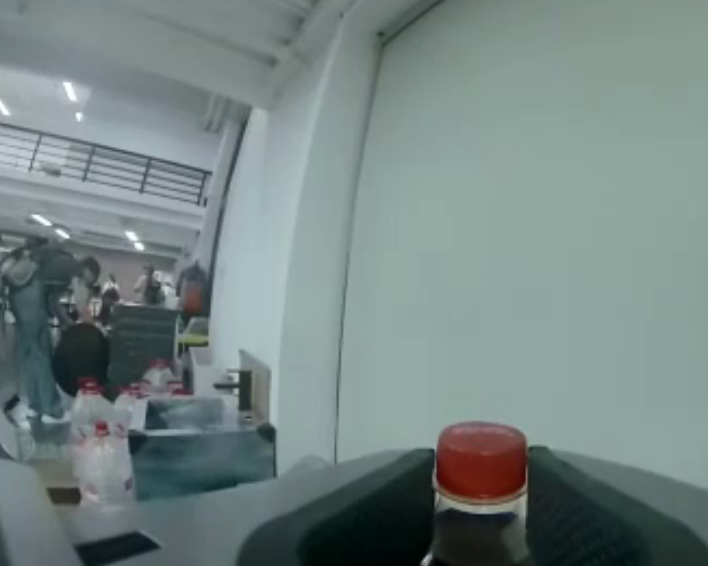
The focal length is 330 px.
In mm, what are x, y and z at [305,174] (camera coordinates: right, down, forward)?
(-201, -415, 1301)

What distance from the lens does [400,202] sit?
3.488 ft

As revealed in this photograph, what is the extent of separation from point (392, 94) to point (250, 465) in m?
1.51

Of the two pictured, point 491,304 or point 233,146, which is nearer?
point 491,304

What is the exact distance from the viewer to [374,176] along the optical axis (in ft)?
4.08

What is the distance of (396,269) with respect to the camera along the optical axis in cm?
103.8

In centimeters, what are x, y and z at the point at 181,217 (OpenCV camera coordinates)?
(-332.1, -119.9, 640.1)

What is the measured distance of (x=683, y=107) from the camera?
1.120ft

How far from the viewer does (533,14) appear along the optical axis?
0.67m

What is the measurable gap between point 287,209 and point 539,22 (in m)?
1.11

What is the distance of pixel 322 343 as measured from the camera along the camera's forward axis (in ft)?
4.31

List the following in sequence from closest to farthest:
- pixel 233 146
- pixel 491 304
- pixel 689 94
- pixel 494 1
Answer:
1. pixel 689 94
2. pixel 491 304
3. pixel 494 1
4. pixel 233 146

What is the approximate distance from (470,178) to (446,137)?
196mm

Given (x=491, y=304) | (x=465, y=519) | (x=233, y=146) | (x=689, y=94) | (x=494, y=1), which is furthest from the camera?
(x=233, y=146)

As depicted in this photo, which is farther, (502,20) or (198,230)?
(198,230)

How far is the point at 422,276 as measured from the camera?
0.92m

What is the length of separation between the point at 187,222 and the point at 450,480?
722.1cm

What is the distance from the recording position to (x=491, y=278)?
699mm

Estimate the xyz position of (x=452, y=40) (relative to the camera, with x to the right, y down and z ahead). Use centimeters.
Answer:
(27.7, -85.0, 96.0)

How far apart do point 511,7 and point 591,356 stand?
1.02 metres

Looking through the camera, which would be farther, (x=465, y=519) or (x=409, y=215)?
(x=409, y=215)

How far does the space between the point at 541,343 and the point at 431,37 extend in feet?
3.92

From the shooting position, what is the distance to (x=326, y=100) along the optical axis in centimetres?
132.9
